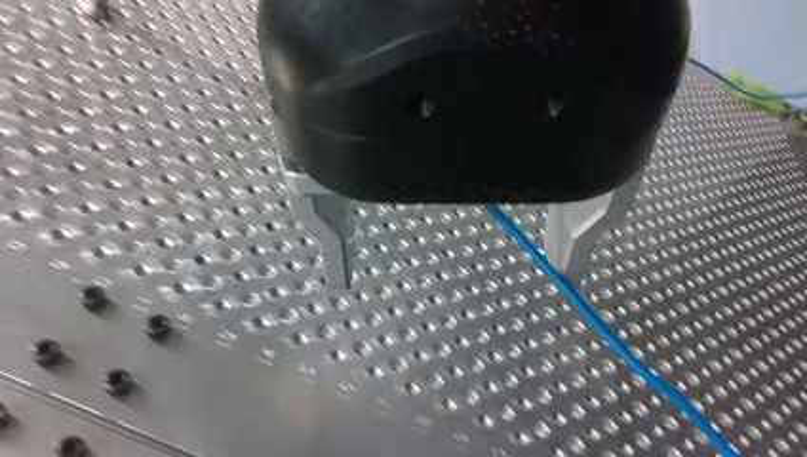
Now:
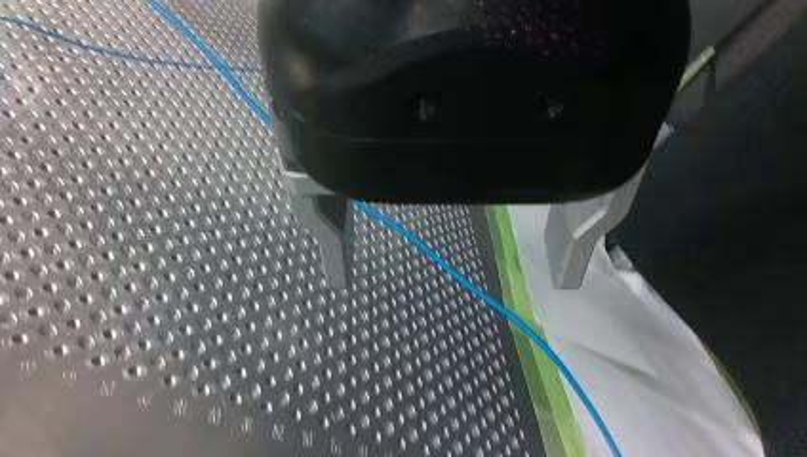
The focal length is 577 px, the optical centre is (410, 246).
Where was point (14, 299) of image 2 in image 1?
[398, 337]
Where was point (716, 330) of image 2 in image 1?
out of view
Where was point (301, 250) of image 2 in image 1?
[653, 284]
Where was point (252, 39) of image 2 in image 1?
hidden
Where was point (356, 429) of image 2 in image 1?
out of view
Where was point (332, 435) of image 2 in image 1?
out of view
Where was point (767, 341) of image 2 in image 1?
out of view
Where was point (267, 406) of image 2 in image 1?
out of view
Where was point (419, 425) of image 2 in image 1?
out of view
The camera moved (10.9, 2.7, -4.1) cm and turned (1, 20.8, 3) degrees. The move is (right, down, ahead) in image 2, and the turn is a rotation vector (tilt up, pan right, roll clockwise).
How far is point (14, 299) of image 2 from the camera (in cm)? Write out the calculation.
In image 1: (398, 337)
Lens distortion: small
With the camera's turn undone = (398, 337) rotated by (-1, -20.8, -3) degrees = (182, 361)
Shift in x = 182 − 14 = 168 px
Pixels from centre = 182 − 410 = -228 px
Depth = (focal length × move right − pixels from centre × move ahead) ÷ shift = (577 × 10.9 − (-228) × (-4.1)) ÷ 168 = (6289.3 − 934.8) ÷ 168 = 5354.5 ÷ 168 = 31.9 cm
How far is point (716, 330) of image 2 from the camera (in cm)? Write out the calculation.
In image 1: out of view, so can't triangulate
Depth ≈ 86.2 cm
